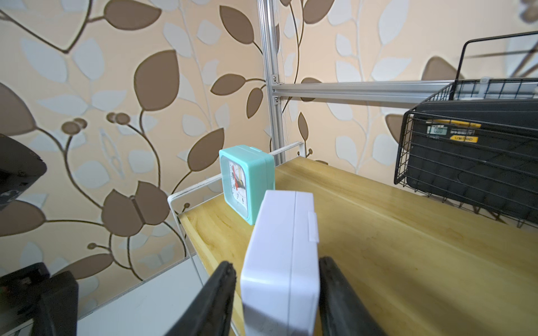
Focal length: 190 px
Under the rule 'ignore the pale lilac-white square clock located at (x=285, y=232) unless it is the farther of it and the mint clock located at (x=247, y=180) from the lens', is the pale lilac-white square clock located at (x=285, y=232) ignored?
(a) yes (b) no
a
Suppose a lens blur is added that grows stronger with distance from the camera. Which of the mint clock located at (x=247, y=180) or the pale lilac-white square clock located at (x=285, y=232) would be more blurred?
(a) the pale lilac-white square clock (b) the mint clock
b
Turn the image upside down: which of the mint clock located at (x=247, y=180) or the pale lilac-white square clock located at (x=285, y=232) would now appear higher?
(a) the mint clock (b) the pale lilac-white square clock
b
